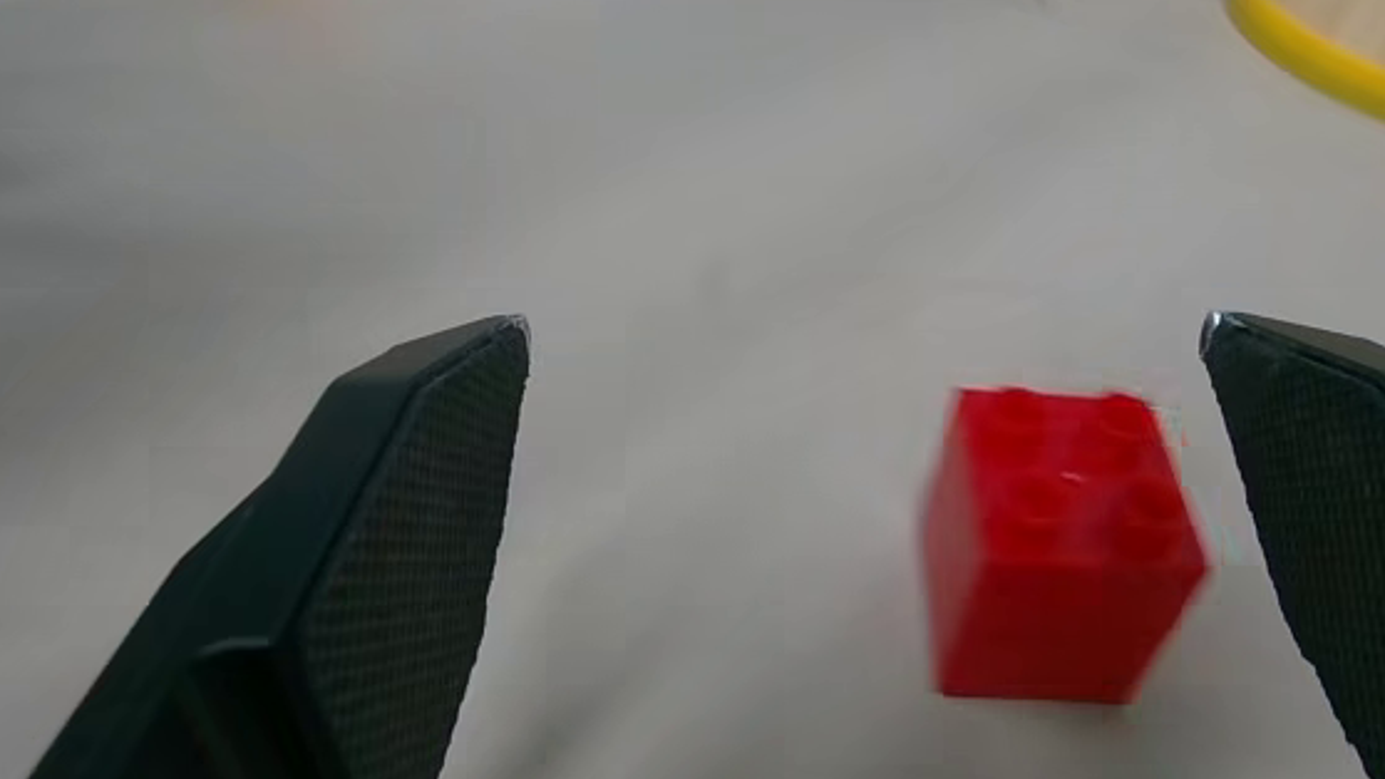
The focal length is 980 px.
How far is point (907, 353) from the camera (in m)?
0.193
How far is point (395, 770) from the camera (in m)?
0.066
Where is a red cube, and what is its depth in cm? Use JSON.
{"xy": [1063, 551], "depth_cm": 12.2}
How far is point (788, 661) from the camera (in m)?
0.143
